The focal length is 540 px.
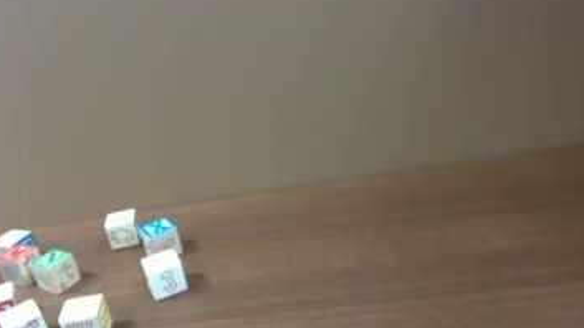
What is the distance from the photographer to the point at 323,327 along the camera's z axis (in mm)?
390

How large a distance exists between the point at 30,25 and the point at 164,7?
0.141 metres

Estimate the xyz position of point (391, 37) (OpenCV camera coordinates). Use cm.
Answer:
(10.3, -13.2, 58.1)

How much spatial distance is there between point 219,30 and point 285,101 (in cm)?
10.3

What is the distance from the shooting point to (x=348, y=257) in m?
0.475

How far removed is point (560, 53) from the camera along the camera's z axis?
597mm

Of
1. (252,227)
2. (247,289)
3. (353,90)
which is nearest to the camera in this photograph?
(247,289)

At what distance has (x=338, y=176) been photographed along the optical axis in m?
0.635

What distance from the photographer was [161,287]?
0.451m

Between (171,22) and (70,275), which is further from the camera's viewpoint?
(171,22)

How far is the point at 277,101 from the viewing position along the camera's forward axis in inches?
23.58

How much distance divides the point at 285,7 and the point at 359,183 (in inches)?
8.11

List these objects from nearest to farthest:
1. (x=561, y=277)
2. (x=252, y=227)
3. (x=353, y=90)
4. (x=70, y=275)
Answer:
(x=561, y=277) → (x=70, y=275) → (x=252, y=227) → (x=353, y=90)

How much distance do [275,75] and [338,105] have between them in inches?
3.03

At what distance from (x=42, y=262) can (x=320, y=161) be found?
1.037 ft

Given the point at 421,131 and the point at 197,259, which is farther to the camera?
the point at 421,131

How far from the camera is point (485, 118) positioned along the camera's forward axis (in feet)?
2.033

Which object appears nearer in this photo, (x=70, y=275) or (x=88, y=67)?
(x=70, y=275)

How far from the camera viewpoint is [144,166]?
2.025 ft

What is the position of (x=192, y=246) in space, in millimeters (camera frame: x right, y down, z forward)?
(-101, 83, 536)

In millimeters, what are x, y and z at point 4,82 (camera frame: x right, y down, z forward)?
(-312, -89, 572)

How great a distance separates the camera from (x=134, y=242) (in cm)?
54.9

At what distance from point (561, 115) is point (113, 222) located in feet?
1.662
